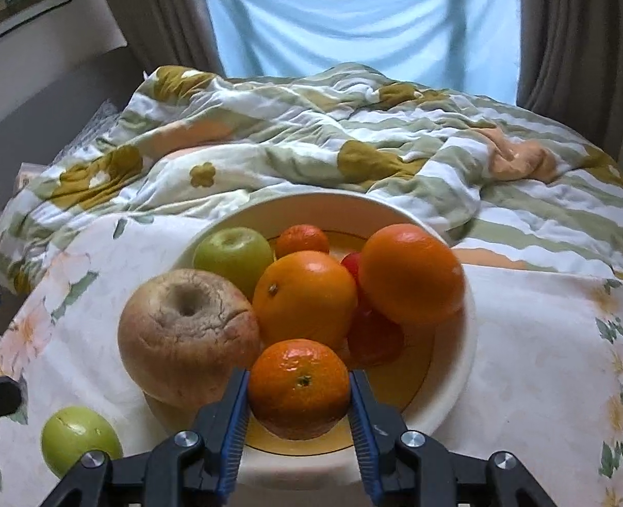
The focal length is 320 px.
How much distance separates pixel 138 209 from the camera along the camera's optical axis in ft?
2.175

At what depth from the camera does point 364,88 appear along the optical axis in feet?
2.905

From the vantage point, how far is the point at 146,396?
0.464ft

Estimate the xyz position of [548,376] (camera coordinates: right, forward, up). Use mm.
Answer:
(153, 148, -70)

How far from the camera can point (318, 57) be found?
121.5cm

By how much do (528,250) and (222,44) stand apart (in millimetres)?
1459

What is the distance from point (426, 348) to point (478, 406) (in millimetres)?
48

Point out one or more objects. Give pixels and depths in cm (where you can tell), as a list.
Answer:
- big wrinkled brownish-yellow apple (189, 331): 12.2 cm
- bowl (461, 375): 13.1 cm
- blue-covered window (358, 14)
- rumpled quilted duvet (347, 153): 59.9 cm
- small dimpled mandarin (298, 388): 9.4 cm

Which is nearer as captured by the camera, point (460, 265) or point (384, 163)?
point (460, 265)

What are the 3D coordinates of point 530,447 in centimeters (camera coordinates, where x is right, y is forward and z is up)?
(12.8, 12.2, -10.3)

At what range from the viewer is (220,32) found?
117.1 centimetres

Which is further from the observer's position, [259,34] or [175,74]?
[259,34]

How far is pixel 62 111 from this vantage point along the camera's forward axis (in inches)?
36.32

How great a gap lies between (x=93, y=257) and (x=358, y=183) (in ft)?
1.510

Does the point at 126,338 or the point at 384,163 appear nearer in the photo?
the point at 126,338

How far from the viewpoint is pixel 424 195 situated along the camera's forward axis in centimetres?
45.3

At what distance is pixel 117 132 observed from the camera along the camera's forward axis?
878 mm

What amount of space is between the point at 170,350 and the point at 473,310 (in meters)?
0.150
